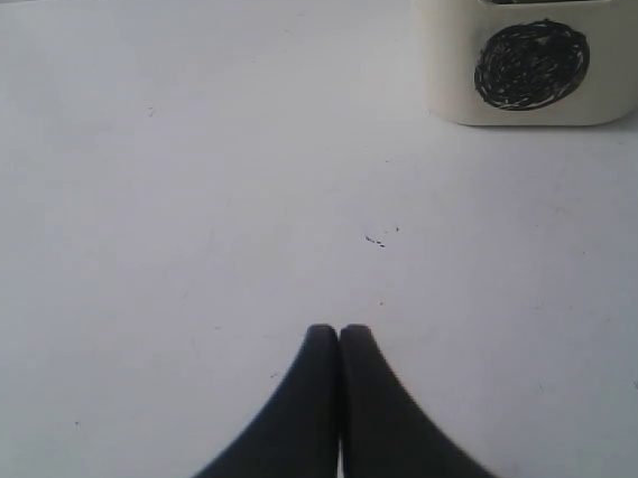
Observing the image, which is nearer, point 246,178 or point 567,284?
point 567,284

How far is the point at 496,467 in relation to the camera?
8.86 inches

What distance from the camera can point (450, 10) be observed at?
1.064ft

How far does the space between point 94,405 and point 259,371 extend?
0.080m

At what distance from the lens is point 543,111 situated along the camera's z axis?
364 mm

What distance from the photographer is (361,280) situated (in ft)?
1.001

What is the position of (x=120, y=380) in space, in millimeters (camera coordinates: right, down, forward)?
(-99, 70, 282)

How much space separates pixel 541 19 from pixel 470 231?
0.423 ft

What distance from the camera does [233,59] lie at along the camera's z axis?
0.533m

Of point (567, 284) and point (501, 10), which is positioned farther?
point (501, 10)

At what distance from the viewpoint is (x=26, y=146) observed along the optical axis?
0.462m

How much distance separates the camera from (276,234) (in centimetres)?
34.2

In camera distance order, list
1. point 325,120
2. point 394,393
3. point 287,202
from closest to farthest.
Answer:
point 394,393 < point 287,202 < point 325,120

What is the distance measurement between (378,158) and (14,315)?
0.245 m

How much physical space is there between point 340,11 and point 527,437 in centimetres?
48.7

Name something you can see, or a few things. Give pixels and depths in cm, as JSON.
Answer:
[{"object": "circle bin", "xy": [443, 64], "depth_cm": 35.8}]

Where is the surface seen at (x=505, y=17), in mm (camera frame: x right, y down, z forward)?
(108, -129, 317)

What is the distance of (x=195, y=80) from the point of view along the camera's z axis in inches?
20.21
